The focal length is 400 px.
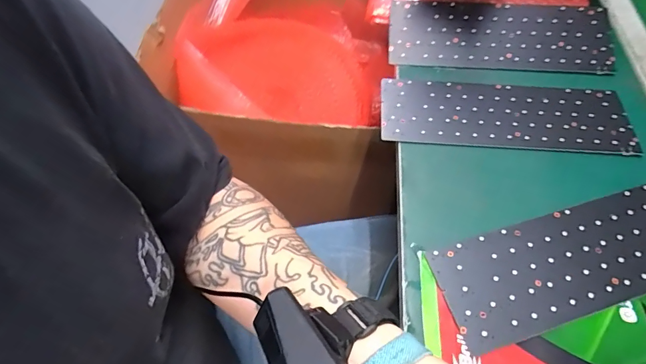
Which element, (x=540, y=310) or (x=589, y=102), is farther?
(x=589, y=102)

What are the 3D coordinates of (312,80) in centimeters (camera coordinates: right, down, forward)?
(-2.4, -23.9, 93.3)

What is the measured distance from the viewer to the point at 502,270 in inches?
14.33

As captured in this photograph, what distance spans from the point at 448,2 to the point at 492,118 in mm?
181

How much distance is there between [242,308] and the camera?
0.305 m

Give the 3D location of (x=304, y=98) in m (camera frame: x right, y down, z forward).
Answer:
(-0.042, -0.194, 0.923)

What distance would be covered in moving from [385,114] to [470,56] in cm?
15.0

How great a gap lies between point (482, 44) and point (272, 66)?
0.551 meters

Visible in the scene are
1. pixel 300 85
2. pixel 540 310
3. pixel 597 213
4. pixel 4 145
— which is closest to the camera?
pixel 4 145

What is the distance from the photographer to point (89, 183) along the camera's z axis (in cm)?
20.3

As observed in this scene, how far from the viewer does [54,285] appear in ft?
0.585

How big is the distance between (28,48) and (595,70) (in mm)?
581

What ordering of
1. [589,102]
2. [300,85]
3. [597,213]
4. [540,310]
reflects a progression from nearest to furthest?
[540,310] < [597,213] < [589,102] < [300,85]

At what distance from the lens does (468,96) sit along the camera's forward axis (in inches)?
18.65

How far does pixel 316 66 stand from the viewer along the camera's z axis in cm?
94.6

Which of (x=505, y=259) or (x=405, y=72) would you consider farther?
(x=405, y=72)

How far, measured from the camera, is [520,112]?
1.509 feet

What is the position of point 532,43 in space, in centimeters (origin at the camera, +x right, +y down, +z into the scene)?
(27.2, -18.0, 51.0)

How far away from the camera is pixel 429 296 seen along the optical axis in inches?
13.89

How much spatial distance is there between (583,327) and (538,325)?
1.46 inches

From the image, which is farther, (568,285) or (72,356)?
(568,285)

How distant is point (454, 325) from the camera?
342 mm

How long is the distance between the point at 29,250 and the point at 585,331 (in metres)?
0.389
